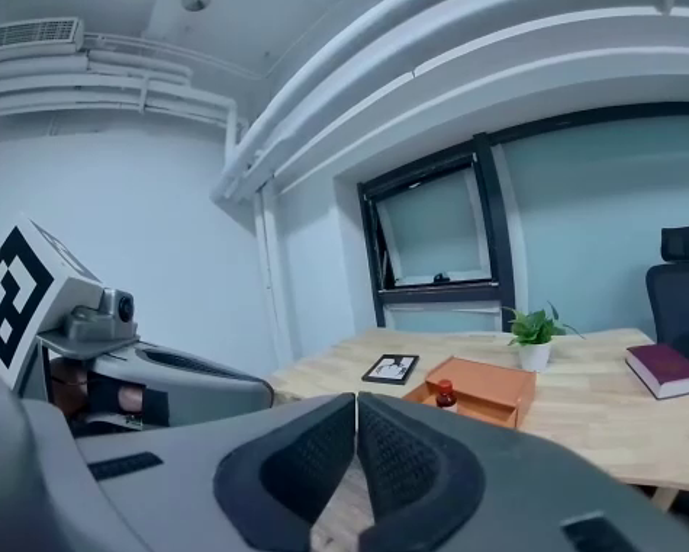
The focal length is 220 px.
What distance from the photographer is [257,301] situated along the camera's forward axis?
210.5 cm

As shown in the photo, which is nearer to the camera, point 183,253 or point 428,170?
point 428,170

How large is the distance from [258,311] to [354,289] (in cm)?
112.3

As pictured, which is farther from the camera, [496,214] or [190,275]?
[190,275]

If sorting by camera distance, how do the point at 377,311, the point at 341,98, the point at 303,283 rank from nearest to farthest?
the point at 341,98 < the point at 377,311 < the point at 303,283

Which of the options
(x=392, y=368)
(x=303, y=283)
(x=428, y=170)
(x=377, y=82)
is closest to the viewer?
(x=392, y=368)

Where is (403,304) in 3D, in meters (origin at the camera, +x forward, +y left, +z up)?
(1.561, -0.436, -0.207)

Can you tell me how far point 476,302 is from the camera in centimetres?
119.5

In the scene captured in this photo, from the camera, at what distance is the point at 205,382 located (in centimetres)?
9.3

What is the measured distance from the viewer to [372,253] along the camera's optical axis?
5.417 ft

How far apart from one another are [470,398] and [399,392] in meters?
0.225

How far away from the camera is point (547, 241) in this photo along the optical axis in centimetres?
91.0

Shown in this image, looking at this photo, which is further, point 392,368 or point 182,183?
point 182,183

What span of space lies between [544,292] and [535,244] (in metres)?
0.271

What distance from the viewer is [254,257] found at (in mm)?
2140

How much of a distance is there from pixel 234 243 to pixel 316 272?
3.140 ft

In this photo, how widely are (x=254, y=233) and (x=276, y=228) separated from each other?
494 mm

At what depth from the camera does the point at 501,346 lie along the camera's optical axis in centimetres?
71.9

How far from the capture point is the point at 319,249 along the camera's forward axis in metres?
1.653

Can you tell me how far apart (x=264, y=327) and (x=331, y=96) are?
1984 millimetres

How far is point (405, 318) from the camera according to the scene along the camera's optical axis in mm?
1575

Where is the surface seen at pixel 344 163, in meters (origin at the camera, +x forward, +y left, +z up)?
(1.404, 0.005, 0.764)

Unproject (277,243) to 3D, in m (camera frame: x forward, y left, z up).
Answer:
(1.813, 0.563, 0.277)
